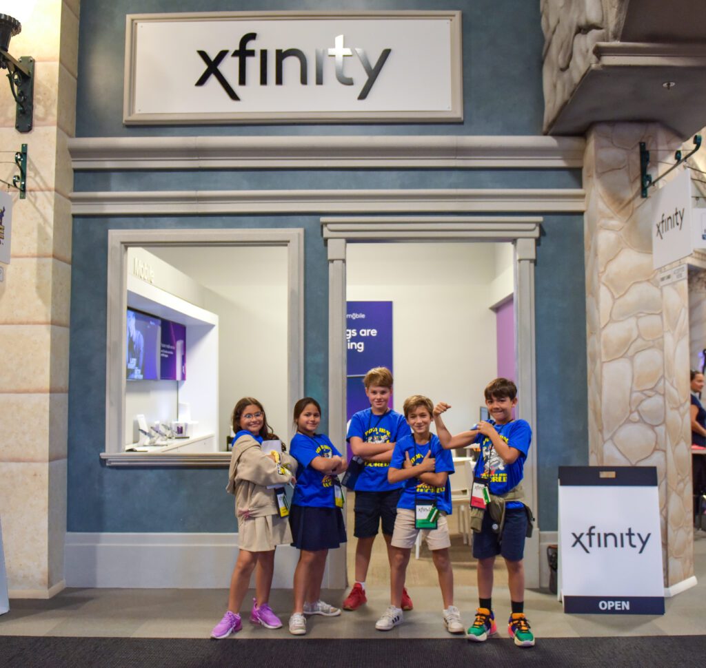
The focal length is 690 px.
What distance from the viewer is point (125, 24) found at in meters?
4.74

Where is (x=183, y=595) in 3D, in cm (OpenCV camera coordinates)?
(-106, 163, 429)

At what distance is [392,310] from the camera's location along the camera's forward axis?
31.0 feet

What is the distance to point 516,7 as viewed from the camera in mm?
4738

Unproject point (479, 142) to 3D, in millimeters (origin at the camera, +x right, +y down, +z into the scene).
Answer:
(842, -1274, 4578)

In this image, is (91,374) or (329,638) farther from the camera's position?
(91,374)

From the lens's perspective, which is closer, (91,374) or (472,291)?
(91,374)

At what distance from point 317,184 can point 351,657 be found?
9.52 feet

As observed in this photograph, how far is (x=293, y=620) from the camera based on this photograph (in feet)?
11.8

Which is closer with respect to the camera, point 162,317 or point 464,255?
point 162,317

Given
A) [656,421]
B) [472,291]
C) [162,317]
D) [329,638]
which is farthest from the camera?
[472,291]

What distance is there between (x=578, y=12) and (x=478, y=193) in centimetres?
120

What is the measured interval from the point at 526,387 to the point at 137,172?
9.80 ft

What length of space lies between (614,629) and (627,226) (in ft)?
7.89

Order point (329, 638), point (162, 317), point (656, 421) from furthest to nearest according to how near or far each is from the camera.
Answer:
1. point (162, 317)
2. point (656, 421)
3. point (329, 638)

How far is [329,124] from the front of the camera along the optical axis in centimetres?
466

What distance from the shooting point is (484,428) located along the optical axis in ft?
11.5

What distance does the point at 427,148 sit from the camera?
4586mm

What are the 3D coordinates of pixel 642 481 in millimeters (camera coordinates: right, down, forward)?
(1664, 849, 3947)

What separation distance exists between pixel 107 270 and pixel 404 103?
7.52 feet

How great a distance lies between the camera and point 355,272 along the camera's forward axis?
377 inches

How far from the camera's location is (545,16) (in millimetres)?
4574

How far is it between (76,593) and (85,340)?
5.30ft
